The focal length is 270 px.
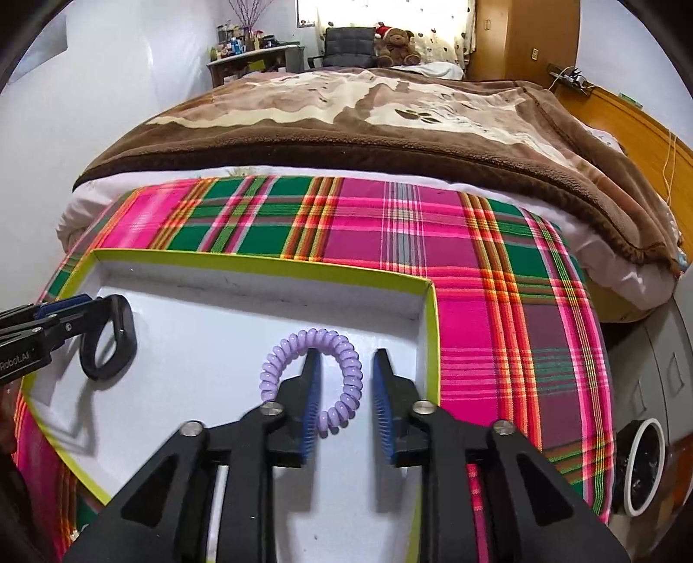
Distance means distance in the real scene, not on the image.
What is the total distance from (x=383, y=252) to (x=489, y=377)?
0.351ft

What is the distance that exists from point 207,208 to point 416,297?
208mm

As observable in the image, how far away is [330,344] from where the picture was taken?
0.135 metres

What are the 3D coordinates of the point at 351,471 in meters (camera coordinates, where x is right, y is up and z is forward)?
(0.003, -0.082, 0.101)

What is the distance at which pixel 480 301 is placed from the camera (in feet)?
0.506

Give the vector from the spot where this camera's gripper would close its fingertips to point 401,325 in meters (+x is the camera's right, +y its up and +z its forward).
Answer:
(0.030, 0.018, 0.015)

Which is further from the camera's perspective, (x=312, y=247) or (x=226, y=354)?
(x=312, y=247)

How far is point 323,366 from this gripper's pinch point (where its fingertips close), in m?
0.012

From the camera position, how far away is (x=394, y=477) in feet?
0.323

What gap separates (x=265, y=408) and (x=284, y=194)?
0.197m

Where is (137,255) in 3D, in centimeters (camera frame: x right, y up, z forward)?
(-15.1, 2.6, 15.1)

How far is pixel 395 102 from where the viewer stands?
2.197ft

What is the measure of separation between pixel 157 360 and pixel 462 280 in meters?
0.202

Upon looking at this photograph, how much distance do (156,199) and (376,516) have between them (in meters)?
0.352

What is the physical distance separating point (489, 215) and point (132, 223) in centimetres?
36.8

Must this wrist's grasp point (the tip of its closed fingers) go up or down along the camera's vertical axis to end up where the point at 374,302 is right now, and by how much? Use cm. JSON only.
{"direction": "up", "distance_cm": 3.0}

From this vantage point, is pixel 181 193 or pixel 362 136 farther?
pixel 362 136

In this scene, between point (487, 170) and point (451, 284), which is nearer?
point (451, 284)

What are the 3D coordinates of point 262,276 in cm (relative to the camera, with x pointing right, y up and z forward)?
(-4.6, 0.8, 14.3)

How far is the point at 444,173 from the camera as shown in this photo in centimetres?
31.8

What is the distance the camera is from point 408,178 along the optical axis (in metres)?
0.324

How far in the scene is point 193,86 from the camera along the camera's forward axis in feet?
4.417

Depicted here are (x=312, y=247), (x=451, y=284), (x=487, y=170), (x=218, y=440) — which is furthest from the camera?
(x=487, y=170)

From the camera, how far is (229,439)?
6.6 cm

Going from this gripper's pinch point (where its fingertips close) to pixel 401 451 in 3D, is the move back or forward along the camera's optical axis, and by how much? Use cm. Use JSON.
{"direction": "back", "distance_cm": 6.4}

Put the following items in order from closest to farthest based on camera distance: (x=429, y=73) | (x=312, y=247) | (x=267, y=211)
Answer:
(x=312, y=247)
(x=267, y=211)
(x=429, y=73)

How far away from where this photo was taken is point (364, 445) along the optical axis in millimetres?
109
